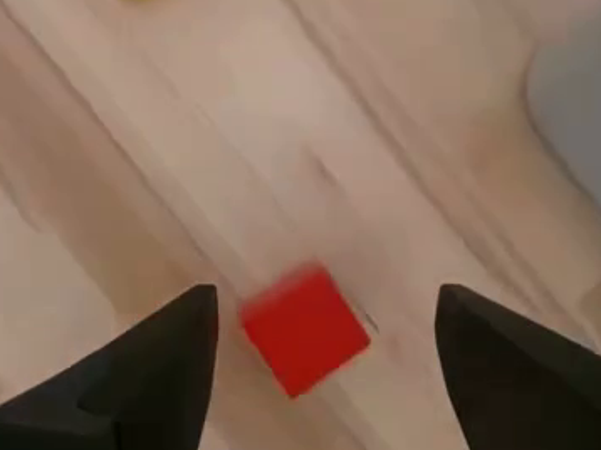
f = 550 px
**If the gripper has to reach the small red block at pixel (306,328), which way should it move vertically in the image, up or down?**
down

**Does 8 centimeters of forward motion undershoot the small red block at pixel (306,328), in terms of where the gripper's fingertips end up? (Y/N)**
N

